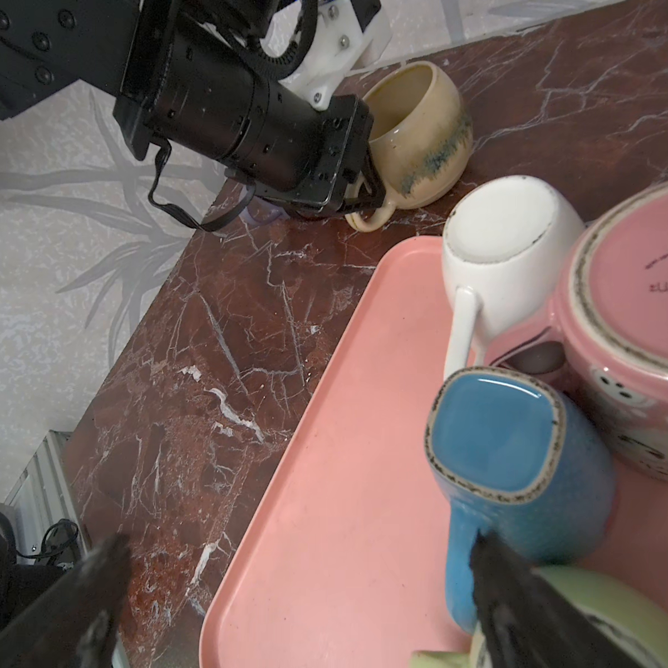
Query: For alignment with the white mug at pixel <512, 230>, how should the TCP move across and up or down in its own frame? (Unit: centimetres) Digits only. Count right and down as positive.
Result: [11, -5]
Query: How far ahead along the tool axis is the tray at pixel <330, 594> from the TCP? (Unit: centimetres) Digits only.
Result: 10
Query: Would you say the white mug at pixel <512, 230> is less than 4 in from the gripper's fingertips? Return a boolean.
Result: false
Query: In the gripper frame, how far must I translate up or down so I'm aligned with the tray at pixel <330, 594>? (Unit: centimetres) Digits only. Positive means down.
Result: 18
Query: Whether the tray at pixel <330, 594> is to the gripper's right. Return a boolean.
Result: true
